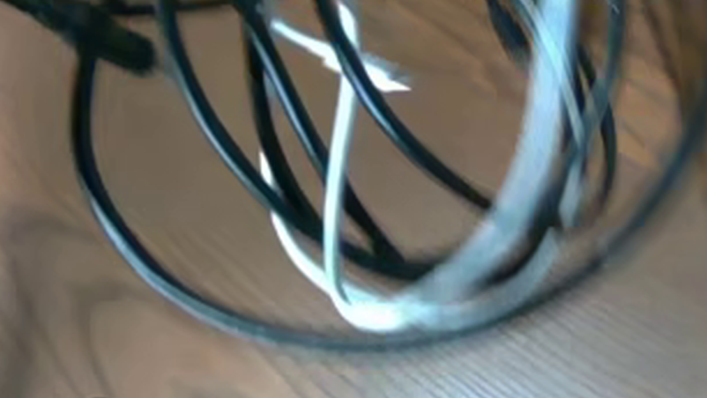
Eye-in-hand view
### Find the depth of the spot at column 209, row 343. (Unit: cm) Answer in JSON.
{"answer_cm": 41.7}

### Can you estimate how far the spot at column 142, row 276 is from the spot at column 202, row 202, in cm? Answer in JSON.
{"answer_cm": 5.6}

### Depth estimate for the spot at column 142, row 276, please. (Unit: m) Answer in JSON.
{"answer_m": 0.450}

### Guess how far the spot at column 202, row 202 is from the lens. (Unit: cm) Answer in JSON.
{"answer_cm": 43.9}

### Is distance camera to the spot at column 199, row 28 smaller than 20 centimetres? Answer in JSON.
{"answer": false}

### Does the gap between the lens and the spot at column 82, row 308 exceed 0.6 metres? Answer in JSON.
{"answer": false}

